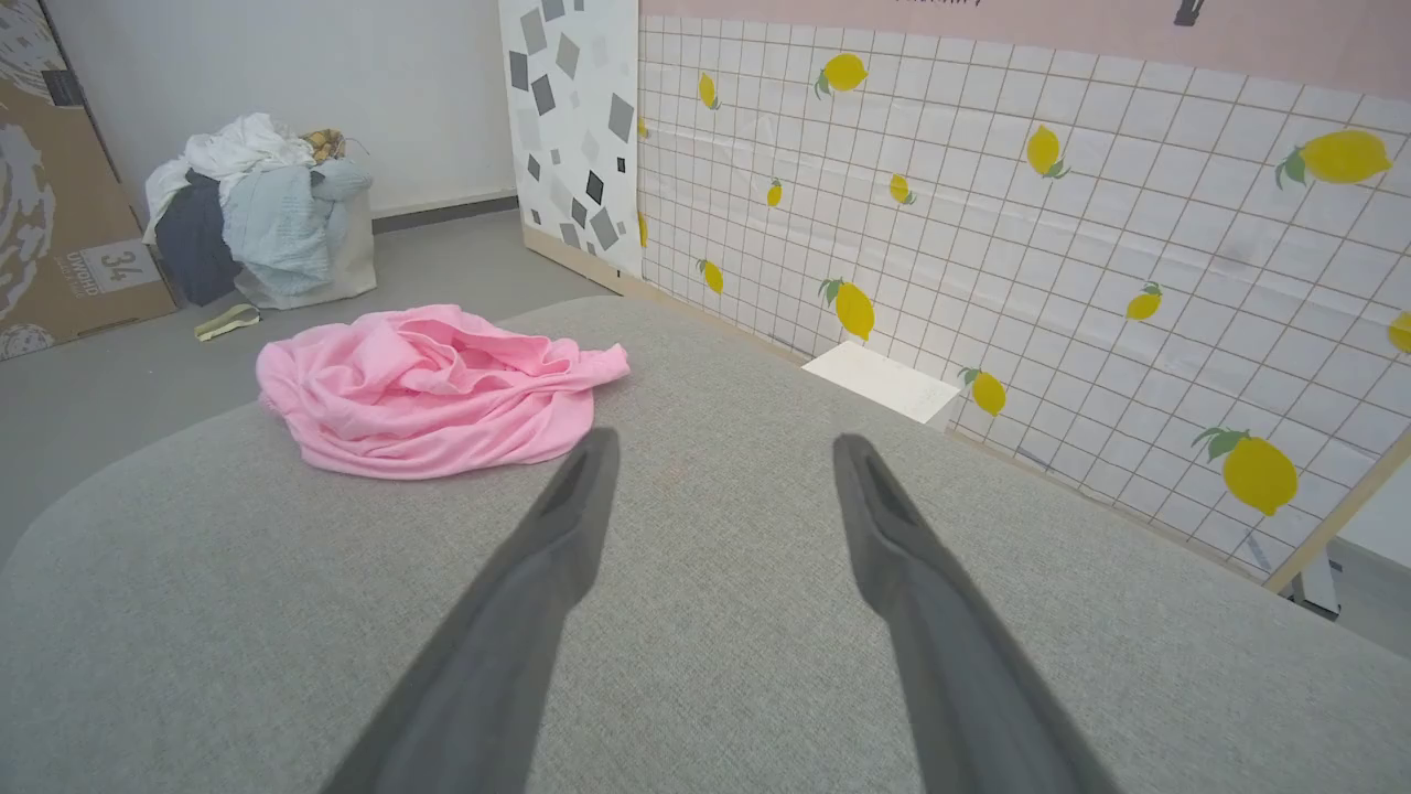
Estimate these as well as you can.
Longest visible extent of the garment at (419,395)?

21 centimeters

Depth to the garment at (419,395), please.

32 centimeters

